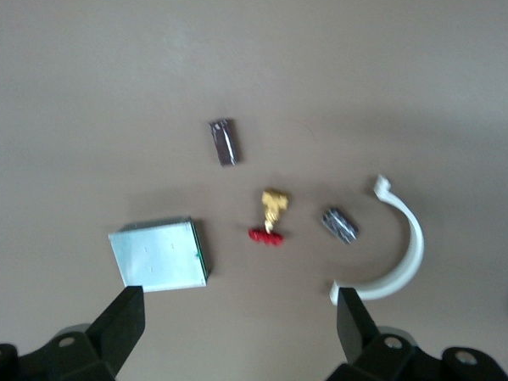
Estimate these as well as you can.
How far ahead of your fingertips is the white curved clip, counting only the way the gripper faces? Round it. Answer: 12 in
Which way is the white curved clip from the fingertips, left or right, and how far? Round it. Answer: right by 7 in
